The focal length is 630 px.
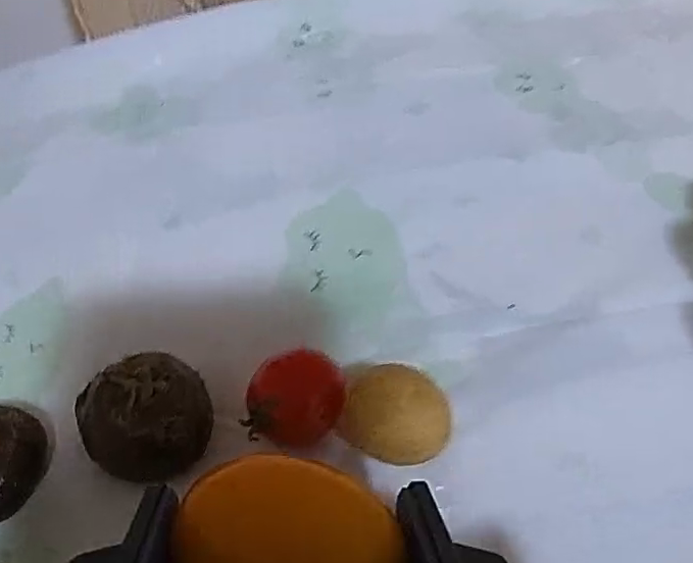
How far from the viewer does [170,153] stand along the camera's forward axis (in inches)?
11.57

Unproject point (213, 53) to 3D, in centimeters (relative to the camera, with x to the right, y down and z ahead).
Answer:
(-8.1, -14.6, 37.4)

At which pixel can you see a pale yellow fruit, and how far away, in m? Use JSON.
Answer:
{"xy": [396, 412], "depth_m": 0.145}

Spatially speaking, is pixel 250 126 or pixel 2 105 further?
pixel 2 105

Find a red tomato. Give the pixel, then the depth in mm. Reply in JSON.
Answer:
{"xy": [294, 395], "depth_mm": 154}

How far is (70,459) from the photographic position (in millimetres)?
170

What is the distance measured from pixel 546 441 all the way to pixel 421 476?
0.115ft

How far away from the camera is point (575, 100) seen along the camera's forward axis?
0.286 meters

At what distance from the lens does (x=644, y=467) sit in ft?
0.477

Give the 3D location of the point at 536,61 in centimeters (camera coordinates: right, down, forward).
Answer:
(10.5, -12.1, 31.9)

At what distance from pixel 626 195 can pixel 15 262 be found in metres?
0.256

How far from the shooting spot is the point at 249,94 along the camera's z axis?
326 mm

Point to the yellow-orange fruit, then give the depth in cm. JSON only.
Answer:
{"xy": [290, 552], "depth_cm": 9.5}

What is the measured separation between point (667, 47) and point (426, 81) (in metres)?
0.161

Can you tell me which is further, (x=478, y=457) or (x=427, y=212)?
(x=427, y=212)

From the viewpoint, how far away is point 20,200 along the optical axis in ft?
0.949

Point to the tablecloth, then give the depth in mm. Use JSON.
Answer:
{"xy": [492, 183], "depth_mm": 242}

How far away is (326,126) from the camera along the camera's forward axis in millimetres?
289

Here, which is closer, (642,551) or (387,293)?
(642,551)

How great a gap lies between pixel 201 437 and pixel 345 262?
8.4 centimetres

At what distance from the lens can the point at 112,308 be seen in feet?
0.711
